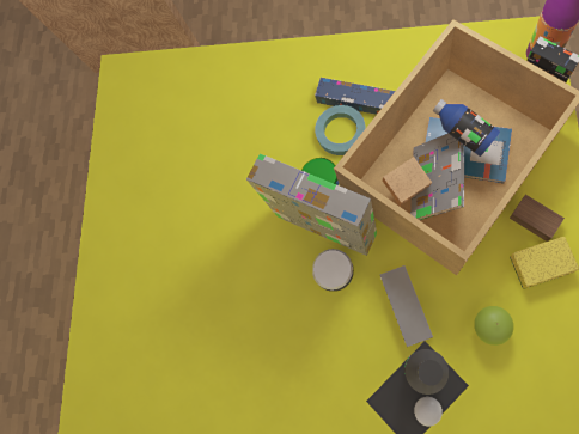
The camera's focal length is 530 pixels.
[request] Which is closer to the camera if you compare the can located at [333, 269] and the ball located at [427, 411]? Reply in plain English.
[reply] It looks like the ball is nearer.
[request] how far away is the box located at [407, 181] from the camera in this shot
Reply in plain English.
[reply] Around 1048 mm.
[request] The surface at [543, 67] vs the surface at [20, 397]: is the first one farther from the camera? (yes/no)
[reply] no
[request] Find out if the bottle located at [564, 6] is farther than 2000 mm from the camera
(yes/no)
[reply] no
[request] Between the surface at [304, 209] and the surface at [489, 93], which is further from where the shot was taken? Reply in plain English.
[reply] Looks like the surface at [489, 93].
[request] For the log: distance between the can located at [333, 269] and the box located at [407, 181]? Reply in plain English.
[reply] Just about 237 mm.
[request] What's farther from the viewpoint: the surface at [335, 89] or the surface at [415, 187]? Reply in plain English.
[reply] The surface at [335, 89] is farther.
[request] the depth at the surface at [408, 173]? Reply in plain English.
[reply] Close to 1050 mm.
